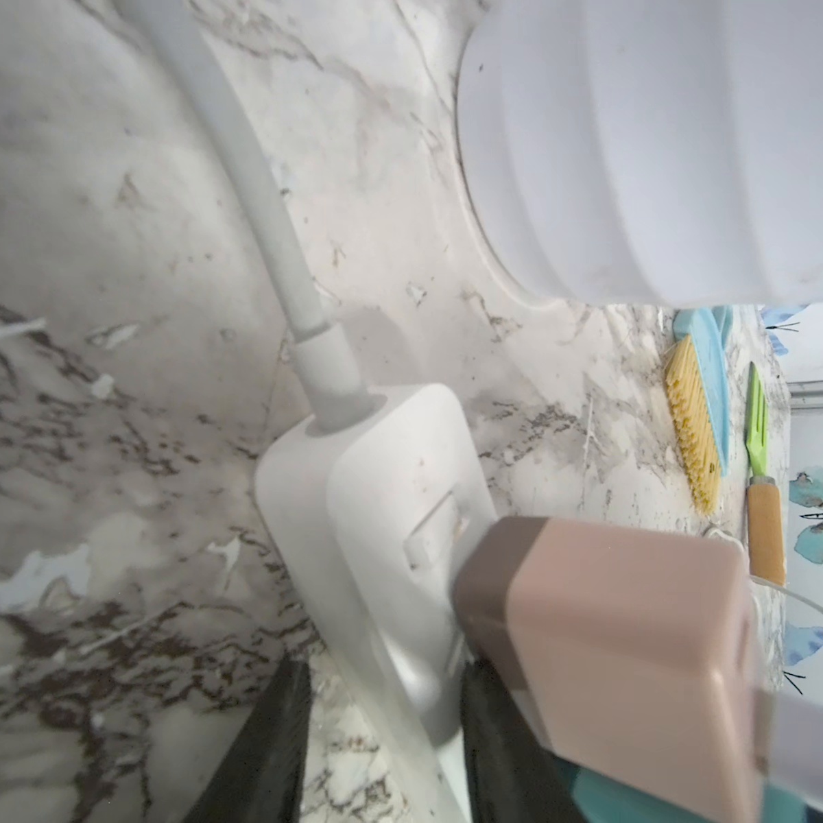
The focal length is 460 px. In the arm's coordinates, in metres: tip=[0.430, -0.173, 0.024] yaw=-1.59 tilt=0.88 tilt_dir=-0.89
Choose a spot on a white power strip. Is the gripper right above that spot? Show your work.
White power strip: pixel (389, 512)
Spot straight below the gripper: (377, 679)
Offset right in the image ≈ -0.013 m (measured in the arm's xy plane; from this camera angle, the point appears right of the landing spot)
Offset up in the image ≈ 0.036 m
Image right, in the arm's axes = (cos(yaw), sin(yaw)) = (cos(-1.59), sin(-1.59)) = (-0.019, -1.000)
Image up, in the arm's axes = (-sin(yaw), cos(yaw)) = (1.000, -0.019)
Move = offset right · image right + offset up · image up = -0.013 · (-0.019, -1.000) + 0.036 · (1.000, -0.019) = (0.036, 0.012) m
New position = tip + move = (0.430, -0.173) + (0.036, 0.012) = (0.466, -0.161) m
Length of the move = √(0.036² + 0.012²) = 0.038 m
Lined up (within 0.02 m)? 0.038 ≥ 0.02, so no
